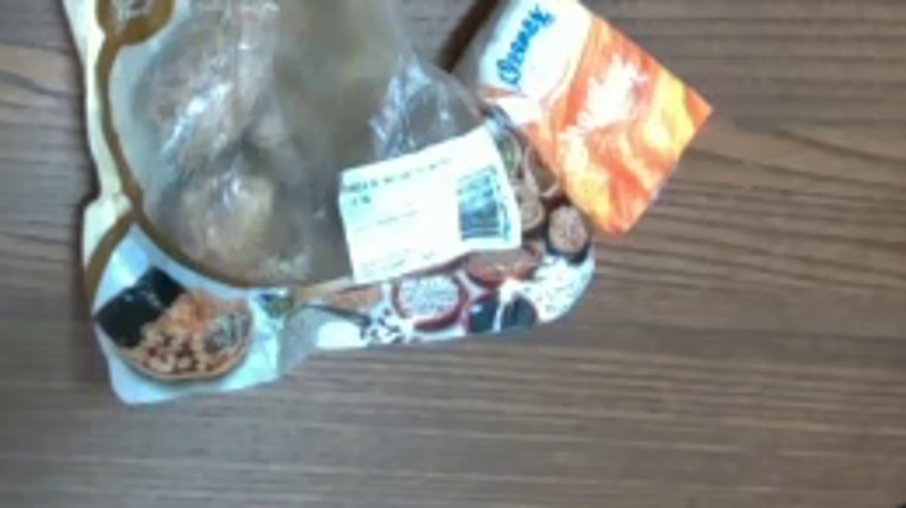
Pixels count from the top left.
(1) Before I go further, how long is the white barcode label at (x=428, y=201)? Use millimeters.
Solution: 46 mm
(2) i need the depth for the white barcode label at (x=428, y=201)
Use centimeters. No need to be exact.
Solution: 31 cm
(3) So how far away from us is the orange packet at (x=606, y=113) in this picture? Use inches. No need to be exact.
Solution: 14 in
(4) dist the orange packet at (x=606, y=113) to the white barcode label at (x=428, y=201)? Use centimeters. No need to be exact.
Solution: 8 cm
